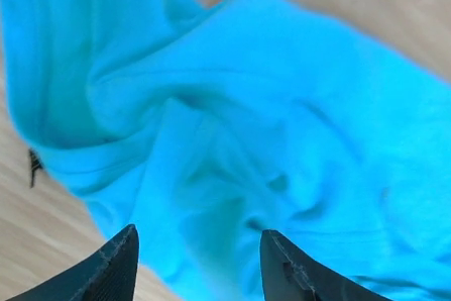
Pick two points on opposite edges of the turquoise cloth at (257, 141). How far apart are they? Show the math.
True size ≈ 17.1 cm
Edges: (171, 288), (330, 19)
Size in the image = √((330 - 171)² + (288 - 19)²) = 312 px
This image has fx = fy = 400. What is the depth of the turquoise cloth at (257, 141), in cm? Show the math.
Depth = focal length · true size / size in the image = 400 · 17.1 / 312 = 21.9 cm
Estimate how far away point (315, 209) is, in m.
0.229
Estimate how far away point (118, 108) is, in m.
0.192
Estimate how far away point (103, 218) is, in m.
0.210
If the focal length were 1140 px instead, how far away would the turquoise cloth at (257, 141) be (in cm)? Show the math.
Depth = focal length · true size / size in the image = 1140 · 17.1 / 312 = 62.5 cm
